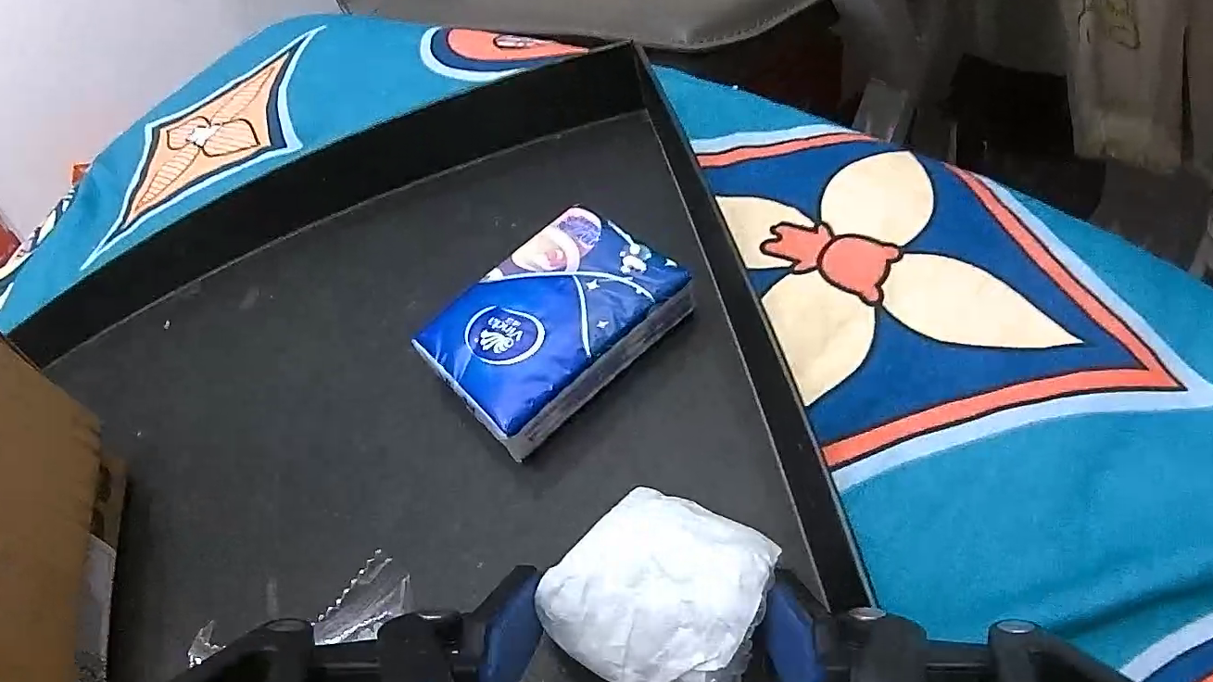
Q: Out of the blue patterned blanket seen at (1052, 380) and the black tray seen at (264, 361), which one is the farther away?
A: The more distant is the black tray.
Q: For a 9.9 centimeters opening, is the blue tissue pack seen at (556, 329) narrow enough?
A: Yes.
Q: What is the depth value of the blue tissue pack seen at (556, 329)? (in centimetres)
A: 18.5 centimeters.
